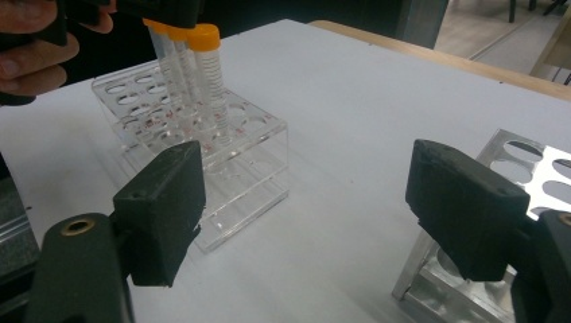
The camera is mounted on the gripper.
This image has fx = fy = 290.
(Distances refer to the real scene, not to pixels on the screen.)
1. Quick check: how far is point (372, 124) from point (490, 280)?
Close to 250mm.
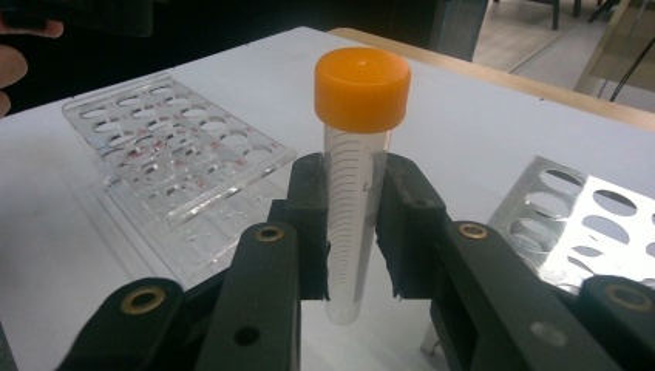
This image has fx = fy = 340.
2. Quick check: how far is point (272, 159) from point (624, 197)?
Close to 175mm.
